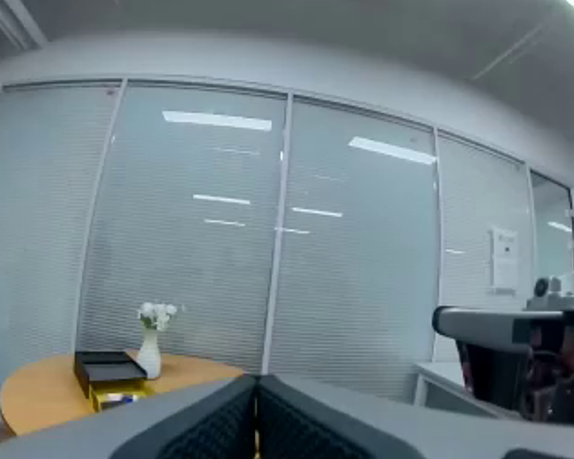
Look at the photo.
Q: distance from camera to the spot at pixel [461, 263]? Use m.
A: 1.78
Q: distance from camera to the spot at pixel [250, 266]? Use m.
A: 1.49
Q: distance from camera to the spot at pixel [270, 317]? Use m.
A: 1.45
